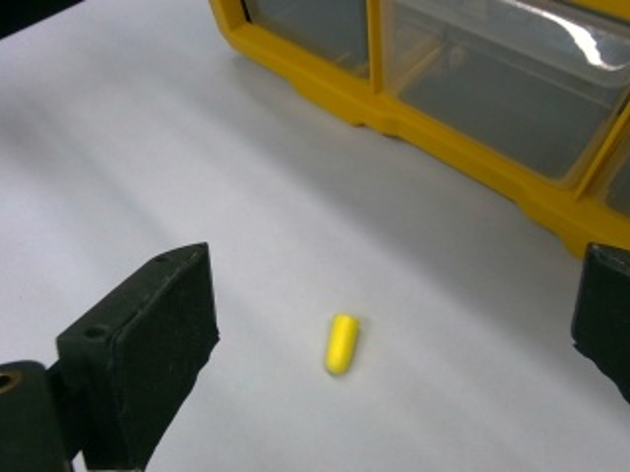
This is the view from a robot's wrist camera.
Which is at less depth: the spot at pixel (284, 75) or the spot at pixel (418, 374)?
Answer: spot at pixel (418, 374)
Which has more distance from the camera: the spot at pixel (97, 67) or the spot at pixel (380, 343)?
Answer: spot at pixel (97, 67)
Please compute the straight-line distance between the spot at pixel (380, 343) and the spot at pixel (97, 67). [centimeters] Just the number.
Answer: 29.5
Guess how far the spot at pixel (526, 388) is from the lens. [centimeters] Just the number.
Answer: 16.8
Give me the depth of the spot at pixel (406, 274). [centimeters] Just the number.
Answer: 20.4
